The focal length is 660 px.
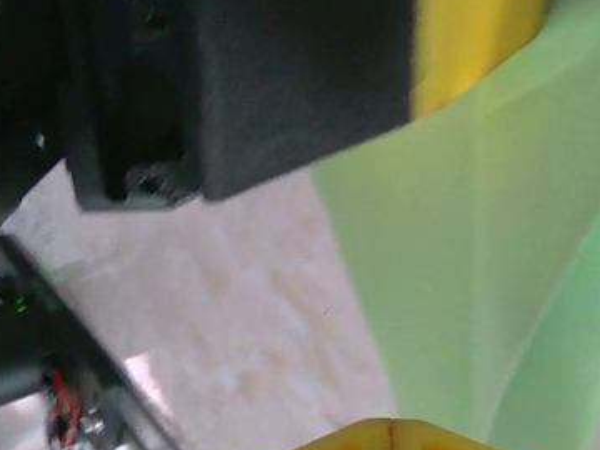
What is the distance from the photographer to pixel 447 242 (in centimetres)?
15.3

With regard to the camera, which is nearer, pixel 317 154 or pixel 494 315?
pixel 317 154

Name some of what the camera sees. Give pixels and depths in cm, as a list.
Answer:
- paper (522, 234): 13.5 cm

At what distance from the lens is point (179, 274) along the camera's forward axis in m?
0.279

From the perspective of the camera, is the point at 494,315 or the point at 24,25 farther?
the point at 494,315

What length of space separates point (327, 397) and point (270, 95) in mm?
136

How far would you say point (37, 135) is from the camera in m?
0.109

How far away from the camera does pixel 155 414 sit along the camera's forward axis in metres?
0.343

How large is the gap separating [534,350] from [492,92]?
0.187 ft

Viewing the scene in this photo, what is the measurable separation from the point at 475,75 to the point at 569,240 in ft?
0.140

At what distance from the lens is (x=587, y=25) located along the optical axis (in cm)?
11.2

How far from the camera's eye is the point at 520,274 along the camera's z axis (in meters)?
0.137

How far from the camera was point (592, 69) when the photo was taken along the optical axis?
113 mm

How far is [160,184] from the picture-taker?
11.0 centimetres

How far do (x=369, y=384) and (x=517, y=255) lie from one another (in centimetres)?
7.2

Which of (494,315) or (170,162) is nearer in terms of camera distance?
(170,162)

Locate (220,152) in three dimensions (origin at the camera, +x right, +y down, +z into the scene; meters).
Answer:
(-0.011, -0.011, 0.099)

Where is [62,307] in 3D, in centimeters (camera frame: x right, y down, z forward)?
(-14.4, 5.0, 42.6)
